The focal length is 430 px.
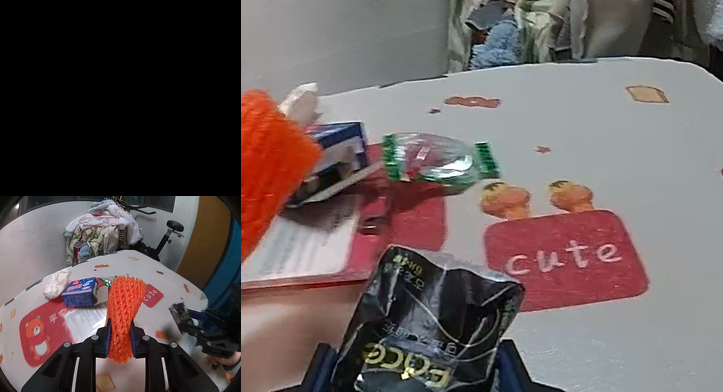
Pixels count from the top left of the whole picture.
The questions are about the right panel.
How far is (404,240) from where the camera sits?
283mm

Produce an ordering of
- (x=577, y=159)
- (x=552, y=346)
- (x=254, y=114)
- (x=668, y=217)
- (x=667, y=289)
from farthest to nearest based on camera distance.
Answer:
1. (x=577, y=159)
2. (x=668, y=217)
3. (x=667, y=289)
4. (x=552, y=346)
5. (x=254, y=114)

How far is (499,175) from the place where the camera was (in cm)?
33.3

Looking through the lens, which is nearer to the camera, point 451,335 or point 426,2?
point 451,335

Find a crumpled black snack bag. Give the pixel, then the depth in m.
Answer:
[430, 361], 0.107 m

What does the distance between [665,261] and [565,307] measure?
0.074 m

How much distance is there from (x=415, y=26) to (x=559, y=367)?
1.139 meters

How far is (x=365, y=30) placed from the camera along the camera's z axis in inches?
43.94

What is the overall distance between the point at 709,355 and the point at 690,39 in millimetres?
702

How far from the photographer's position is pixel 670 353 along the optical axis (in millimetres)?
195

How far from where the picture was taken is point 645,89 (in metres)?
0.450

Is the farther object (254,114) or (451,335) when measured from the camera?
(254,114)

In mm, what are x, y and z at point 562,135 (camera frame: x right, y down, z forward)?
(72, -54, 376)

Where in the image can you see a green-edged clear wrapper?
[440, 158]

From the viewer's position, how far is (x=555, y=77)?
48.5 cm

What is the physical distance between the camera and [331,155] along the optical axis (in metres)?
0.302

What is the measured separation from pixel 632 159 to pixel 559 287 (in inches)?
5.92

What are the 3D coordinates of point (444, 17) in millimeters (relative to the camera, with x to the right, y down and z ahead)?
(-91, -517, 1173)

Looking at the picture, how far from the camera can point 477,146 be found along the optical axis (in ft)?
1.212
